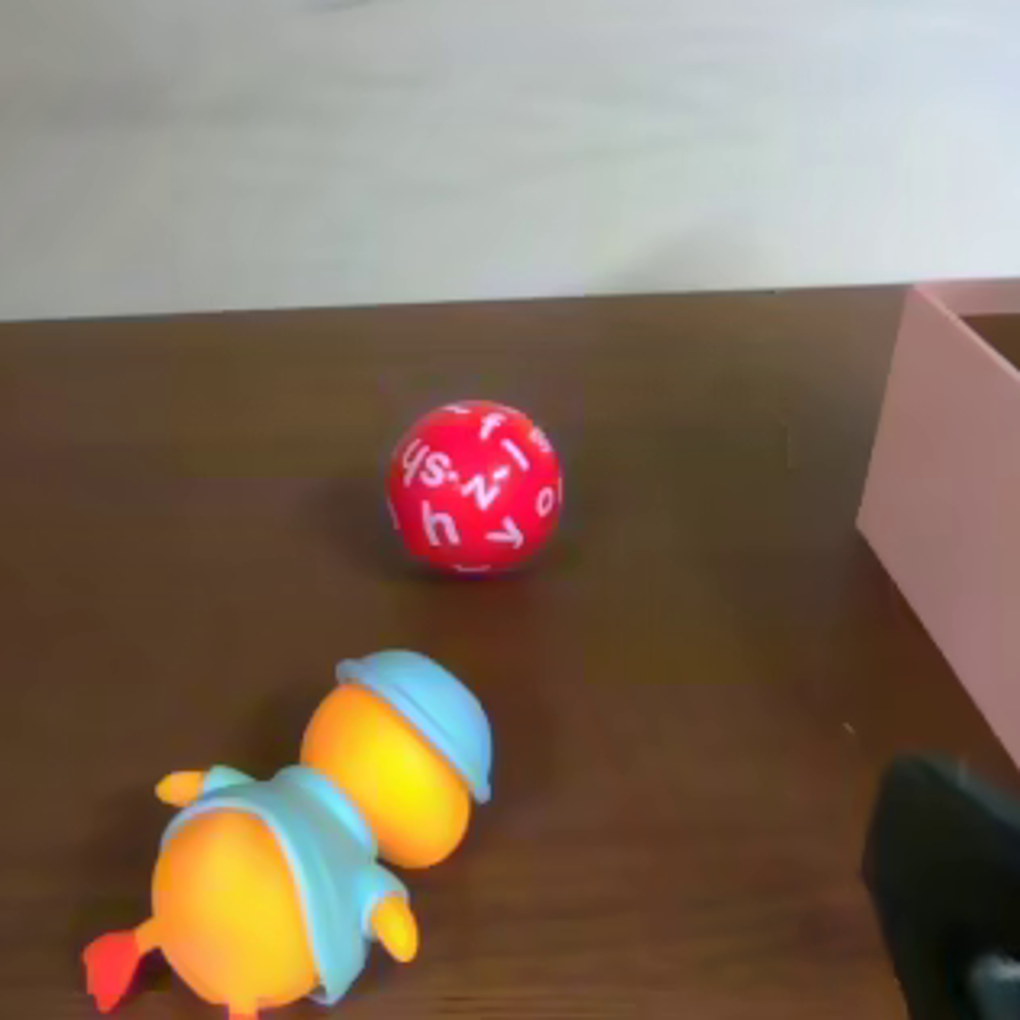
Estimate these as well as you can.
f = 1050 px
need width of the ball
Roughly is fine. -> About 0.06 metres.
Distance from camera: which is greater, the ball or the duck? -> The ball lies farther out.
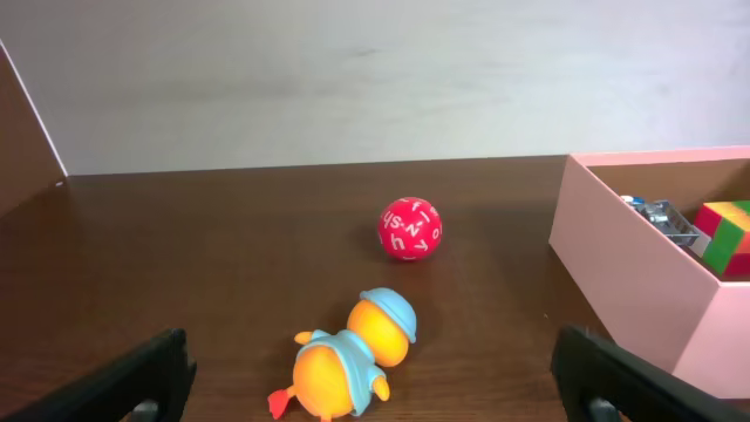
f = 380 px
Distance from camera: which is greater, the ball or the duck? -> The ball lies farther out.
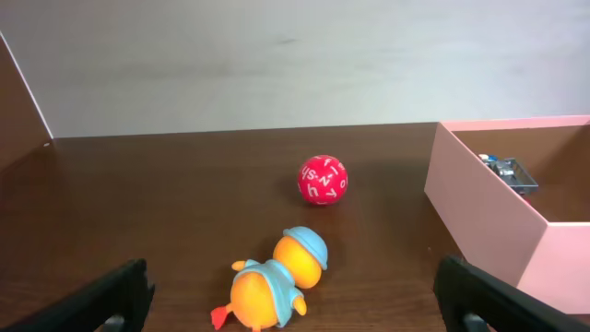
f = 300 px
Distance from camera: which is greater, the blue hat or the red ball? -> The red ball lies farther out.
